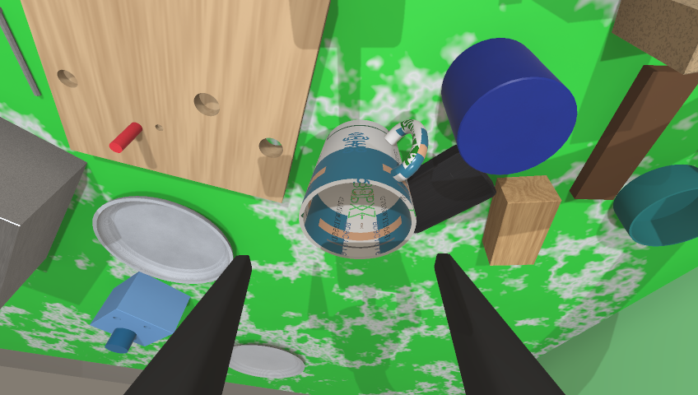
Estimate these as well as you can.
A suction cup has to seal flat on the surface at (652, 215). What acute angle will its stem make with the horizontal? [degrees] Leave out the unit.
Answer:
89
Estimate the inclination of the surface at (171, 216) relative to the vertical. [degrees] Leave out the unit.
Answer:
90
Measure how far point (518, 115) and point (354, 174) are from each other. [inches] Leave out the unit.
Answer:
3.8
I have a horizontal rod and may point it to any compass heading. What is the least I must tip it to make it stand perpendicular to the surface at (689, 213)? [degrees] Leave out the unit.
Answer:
4
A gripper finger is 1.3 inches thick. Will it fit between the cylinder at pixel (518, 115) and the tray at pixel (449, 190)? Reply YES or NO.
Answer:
NO
